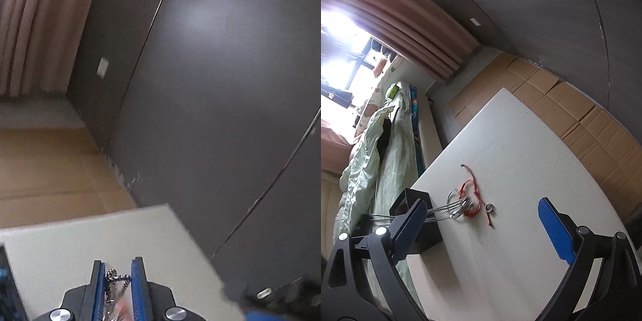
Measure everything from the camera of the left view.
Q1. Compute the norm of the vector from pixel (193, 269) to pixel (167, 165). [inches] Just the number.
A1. 24.7

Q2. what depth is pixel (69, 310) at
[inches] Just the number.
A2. 3.0

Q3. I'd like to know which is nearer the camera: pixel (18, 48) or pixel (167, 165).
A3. pixel (167, 165)

